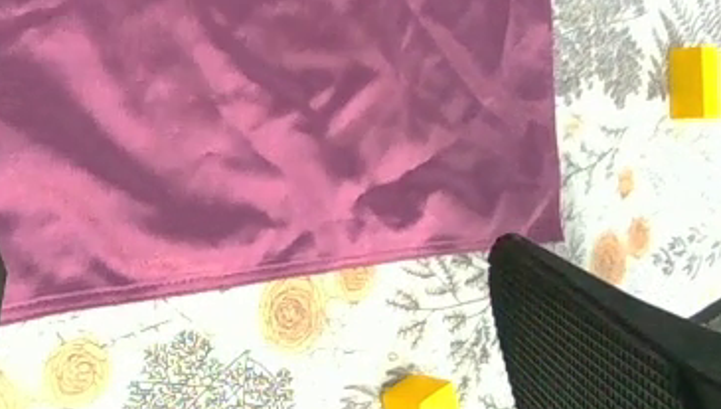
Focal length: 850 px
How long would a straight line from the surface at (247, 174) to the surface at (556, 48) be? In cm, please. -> 24.6 centimetres
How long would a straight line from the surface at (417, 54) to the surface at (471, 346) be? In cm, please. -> 15.8 centimetres
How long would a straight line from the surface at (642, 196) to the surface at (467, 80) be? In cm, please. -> 19.2 centimetres
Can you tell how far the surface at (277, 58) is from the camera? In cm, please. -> The camera is 37.6 centimetres from the surface at (277, 58).
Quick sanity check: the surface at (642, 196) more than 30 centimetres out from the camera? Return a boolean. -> True
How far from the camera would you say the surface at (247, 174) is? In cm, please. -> I'd say 36.5 centimetres.
